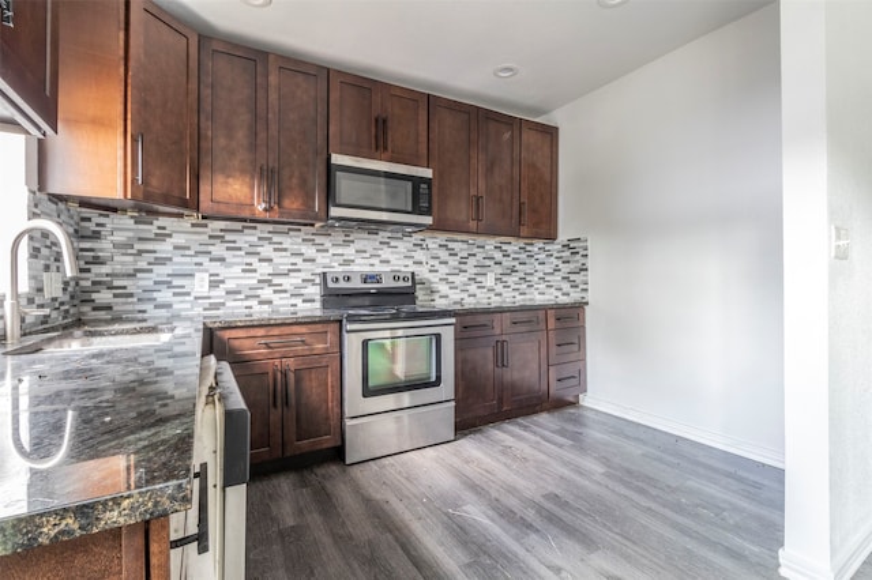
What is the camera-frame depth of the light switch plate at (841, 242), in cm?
153.2
